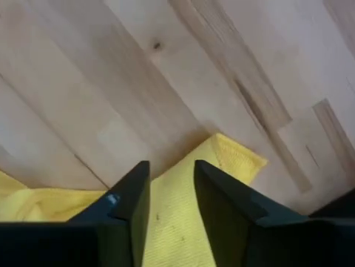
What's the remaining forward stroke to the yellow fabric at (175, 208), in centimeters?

4.8 cm

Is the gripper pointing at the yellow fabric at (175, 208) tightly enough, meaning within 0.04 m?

No

